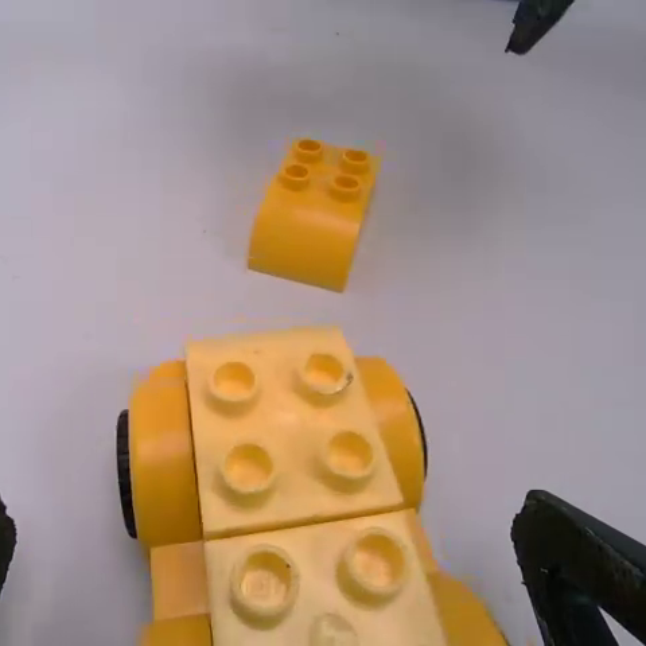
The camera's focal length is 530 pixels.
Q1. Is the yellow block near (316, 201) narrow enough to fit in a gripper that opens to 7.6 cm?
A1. Yes

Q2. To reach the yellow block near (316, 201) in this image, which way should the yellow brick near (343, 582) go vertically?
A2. up

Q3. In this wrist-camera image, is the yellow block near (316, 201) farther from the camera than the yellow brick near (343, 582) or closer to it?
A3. farther

